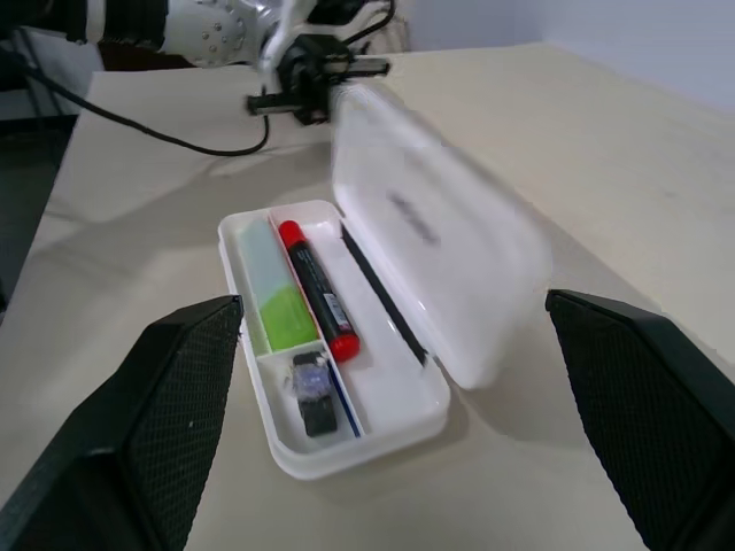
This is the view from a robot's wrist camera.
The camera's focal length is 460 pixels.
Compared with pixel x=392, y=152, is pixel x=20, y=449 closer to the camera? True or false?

true

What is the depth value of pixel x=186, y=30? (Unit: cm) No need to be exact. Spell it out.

thirty-four centimetres

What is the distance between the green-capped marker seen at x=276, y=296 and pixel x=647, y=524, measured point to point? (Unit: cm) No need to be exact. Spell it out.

twenty-one centimetres

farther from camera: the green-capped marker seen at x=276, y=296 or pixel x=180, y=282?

pixel x=180, y=282

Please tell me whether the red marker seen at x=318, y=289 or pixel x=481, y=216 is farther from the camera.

the red marker seen at x=318, y=289

